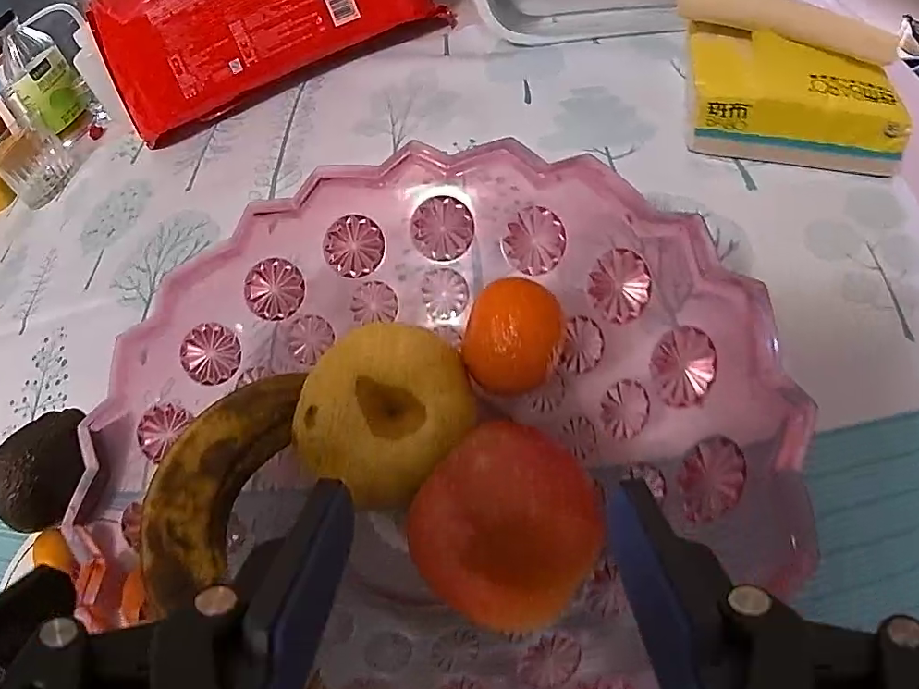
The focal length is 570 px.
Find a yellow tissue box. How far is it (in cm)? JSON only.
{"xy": [793, 104], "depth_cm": 25.3}
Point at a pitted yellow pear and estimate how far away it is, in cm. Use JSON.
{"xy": [386, 419], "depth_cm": 19.5}
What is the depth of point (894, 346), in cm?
22.0
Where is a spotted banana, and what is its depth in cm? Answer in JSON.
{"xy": [202, 493], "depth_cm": 19.0}
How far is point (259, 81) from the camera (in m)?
0.415
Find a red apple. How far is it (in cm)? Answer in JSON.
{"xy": [507, 525], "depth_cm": 15.7}
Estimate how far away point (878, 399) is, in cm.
20.9
